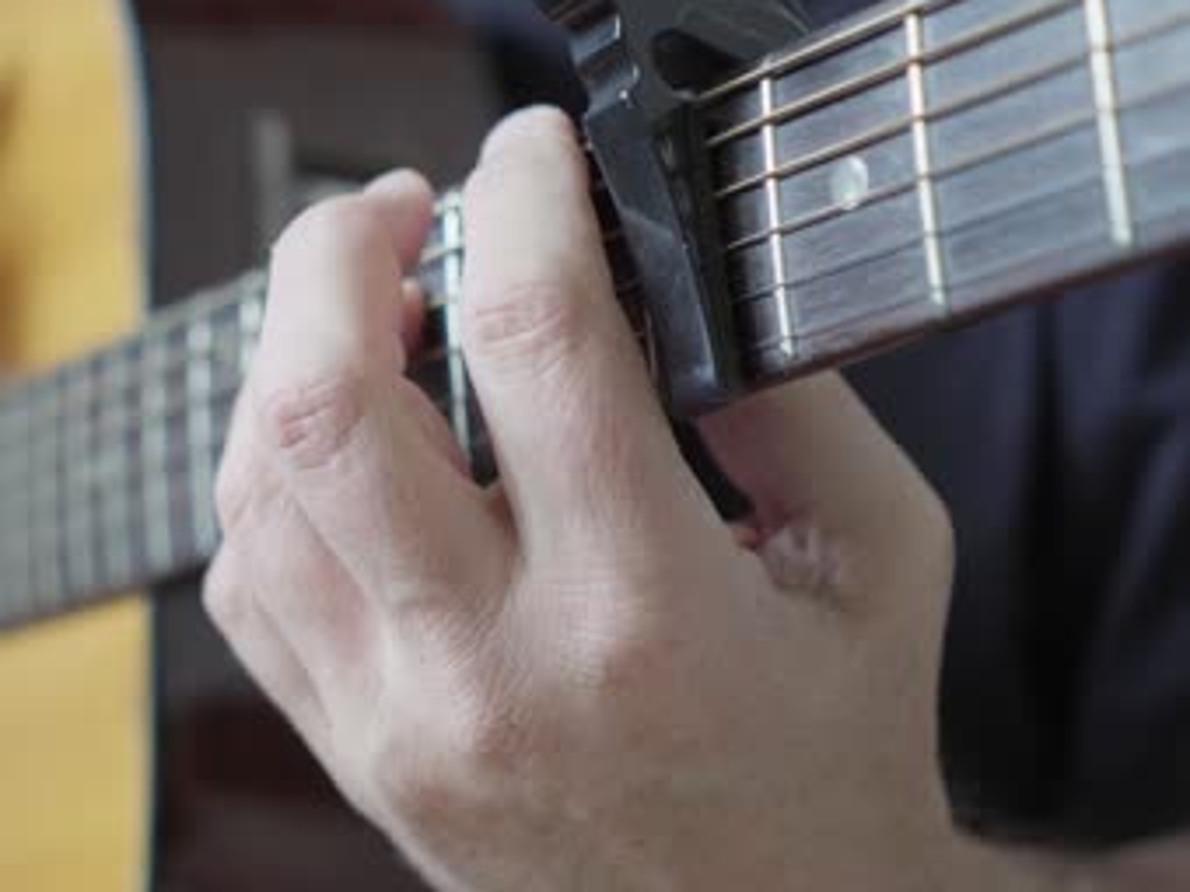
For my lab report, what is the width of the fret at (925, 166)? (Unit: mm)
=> 3 mm
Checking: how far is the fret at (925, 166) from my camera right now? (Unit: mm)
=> 542 mm
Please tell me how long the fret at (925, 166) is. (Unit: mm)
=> 47 mm
